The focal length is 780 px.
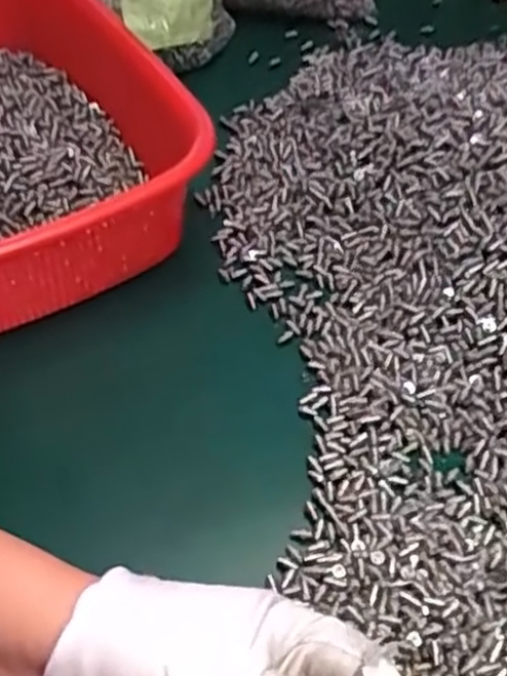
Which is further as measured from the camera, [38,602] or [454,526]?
[454,526]

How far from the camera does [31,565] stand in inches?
10.44

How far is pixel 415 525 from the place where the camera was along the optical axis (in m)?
0.341

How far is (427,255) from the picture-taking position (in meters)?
0.438

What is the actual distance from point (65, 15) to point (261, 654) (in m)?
0.414

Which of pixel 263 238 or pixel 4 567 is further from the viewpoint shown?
pixel 263 238

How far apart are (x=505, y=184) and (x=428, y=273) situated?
6.2 cm

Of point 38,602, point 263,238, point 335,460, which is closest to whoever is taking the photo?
point 38,602

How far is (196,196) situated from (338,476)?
20.7 centimetres

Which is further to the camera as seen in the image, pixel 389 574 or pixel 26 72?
pixel 26 72

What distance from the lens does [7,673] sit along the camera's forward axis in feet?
0.845

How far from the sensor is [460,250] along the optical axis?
430mm

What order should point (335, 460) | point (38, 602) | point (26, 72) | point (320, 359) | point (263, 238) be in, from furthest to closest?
1. point (26, 72)
2. point (263, 238)
3. point (320, 359)
4. point (335, 460)
5. point (38, 602)

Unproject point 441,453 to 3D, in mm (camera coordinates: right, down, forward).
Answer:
(90, 57, 373)

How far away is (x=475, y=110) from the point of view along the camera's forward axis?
1.551 feet

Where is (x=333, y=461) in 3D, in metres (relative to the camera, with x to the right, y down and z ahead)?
(0.038, 0.059, 0.367)

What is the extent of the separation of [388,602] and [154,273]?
0.229 m

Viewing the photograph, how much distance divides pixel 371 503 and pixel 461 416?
0.221 feet

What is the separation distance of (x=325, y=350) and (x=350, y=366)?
0.018 m

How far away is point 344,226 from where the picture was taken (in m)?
0.468

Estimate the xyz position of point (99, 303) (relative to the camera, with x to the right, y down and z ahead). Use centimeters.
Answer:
(-8.5, -1.7, 43.1)

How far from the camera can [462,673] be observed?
288 mm

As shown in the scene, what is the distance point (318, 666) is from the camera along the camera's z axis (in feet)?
0.803
